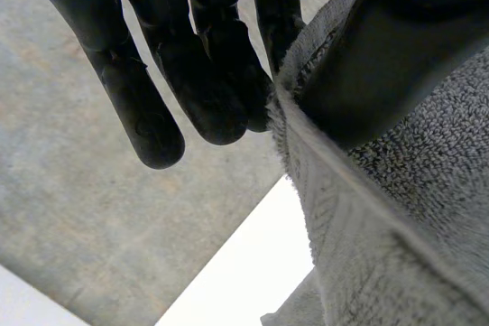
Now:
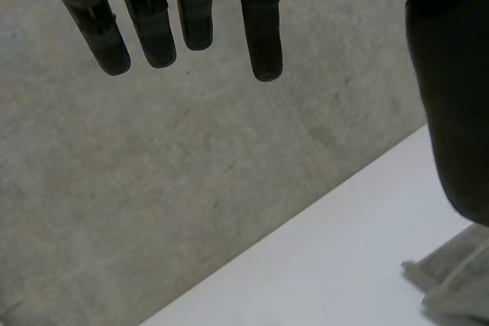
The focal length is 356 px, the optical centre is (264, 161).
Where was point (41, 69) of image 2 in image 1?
[25, 75]
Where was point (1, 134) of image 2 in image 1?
[10, 146]
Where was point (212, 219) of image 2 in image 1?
[228, 174]
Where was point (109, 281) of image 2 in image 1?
[151, 252]
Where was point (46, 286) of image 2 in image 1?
[97, 271]
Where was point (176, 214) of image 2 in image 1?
[193, 178]
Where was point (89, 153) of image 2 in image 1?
[97, 142]
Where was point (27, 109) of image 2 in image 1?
[26, 117]
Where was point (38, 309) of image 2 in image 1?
[97, 292]
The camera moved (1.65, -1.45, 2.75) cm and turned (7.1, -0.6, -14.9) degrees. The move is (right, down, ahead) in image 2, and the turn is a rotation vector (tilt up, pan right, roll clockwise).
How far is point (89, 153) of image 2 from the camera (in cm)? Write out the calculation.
In image 1: (97, 142)
Lens distortion: small
With the camera's turn undone = (97, 142) rotated by (-7.1, 0.6, 14.9) degrees = (107, 144)
Disparity in x = 107 - 89 = 18 px
Pixels from centre = 107 - 264 = -157 px
Depth = (focal length × move right - pixels from centre × move ahead) / disparity = (356 × 1.65 - (-157) × 2.75) / 18 = (587.4 - (-431.75)) / 18 = 1019.15 / 18 = 56.6 cm
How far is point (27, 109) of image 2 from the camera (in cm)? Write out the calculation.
In image 1: (26, 117)
Lens distortion: small
With the camera's turn undone = (26, 117) rotated by (-7.1, 0.6, 14.9) degrees = (49, 103)
Disparity in x = 49 - 27 = 22 px
Pixels from centre = 49 - 264 = -215 px
Depth = (focal length × move right - pixels from centre × move ahead) / disparity = (356 × 1.65 - (-215) × 2.75) / 22 = (587.4 - (-591.25)) / 22 = 1178.65 / 22 = 53.6 cm
